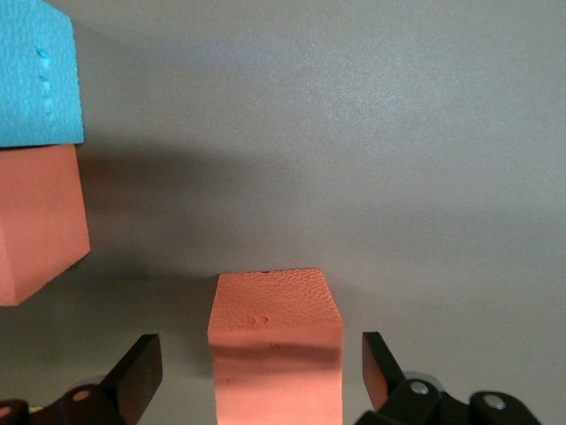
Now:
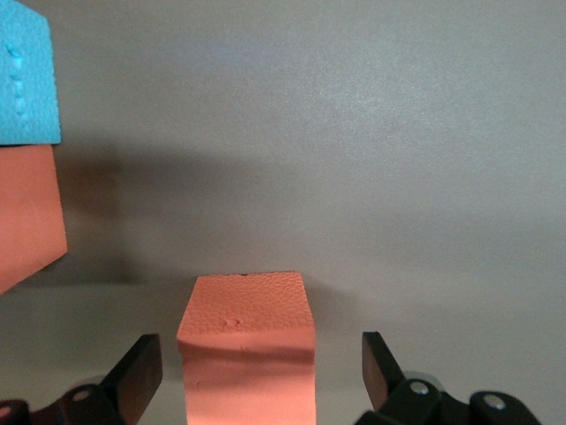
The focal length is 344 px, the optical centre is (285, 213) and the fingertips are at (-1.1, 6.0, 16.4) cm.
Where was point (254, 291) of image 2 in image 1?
[277, 288]
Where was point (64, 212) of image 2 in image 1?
[87, 212]
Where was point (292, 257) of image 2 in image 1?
[312, 254]
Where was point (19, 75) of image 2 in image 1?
[46, 76]
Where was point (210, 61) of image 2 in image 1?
[232, 59]
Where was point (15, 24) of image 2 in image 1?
[43, 24]
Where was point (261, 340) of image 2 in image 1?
[290, 337]
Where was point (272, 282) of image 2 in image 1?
[295, 279]
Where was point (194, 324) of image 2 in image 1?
[223, 322]
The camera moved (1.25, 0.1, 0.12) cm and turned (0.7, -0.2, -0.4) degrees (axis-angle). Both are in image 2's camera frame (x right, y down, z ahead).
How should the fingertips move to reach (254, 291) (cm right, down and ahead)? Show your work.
Same point in image 1: (277, 288)
Lens distortion: small
Without the rotation = (277, 288) rotated by (-0.7, 0.2, 0.4) degrees = (278, 292)
Shift in x = 278 - 254 = 24 px
Pixels from centre = 278 - 285 = -7 px
Depth = (focal length × move right - pixels from centre × move ahead) / shift = (344 × 1.25 - (-7) × 0.12) / 24 = (430 - (-0.84)) / 24 = 430.84 / 24 = 18.0 cm
Right of the camera = (x - centre x) × depth / focal length = (254 - 285) × 18.0 / 344 = -1.6 cm
Down from the camera = (y - centre y) × depth / focal length = (291 - 213) × 18.0 / 344 = 4.1 cm
From the fingertips = (right, down, depth) - fingertips = (-1.6, 4.1, 18.0) - (-1.1, 6.0, 16.4) = (-0.5, -1.9, 1.6) cm
Between the fingers? no
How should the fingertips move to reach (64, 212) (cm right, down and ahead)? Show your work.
Same point in image 1: (87, 212)
Lens distortion: small
Without the rotation = (87, 212) rotated by (-0.7, 0.2, 0.4) degrees = (89, 215)
Shift in x = 89 - 64 = 25 px
Pixels from centre = 89 - 285 = -196 px
Depth = (focal length × move right - pixels from centre × move ahead) / shift = (344 × 1.25 - (-196) × 0.12) / 25 = (430 - (-23.52)) / 25 = 453.52 / 25 = 18.1 cm
Right of the camera ≈ -11.8 cm
Down from the camera ≈ -0.1 cm
From the fingertips = (right, down, depth) - fingertips = (-11.8, -0.1, 18.1) - (-1.1, 6.0, 16.4) = (-10.7, -6.1, 1.7) cm
Between the fingers? no
